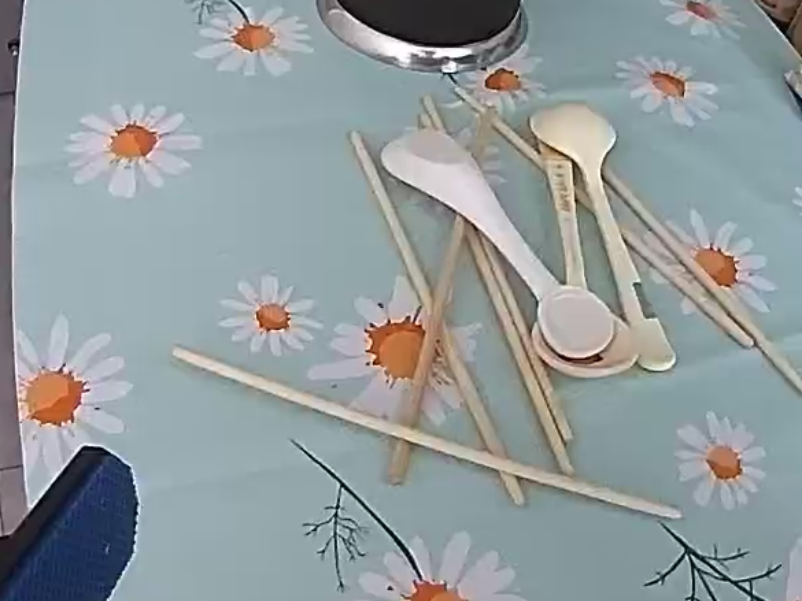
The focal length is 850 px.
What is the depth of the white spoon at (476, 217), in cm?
37.2
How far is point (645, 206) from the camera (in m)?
0.403
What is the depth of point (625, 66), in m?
0.478
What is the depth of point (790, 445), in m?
0.326
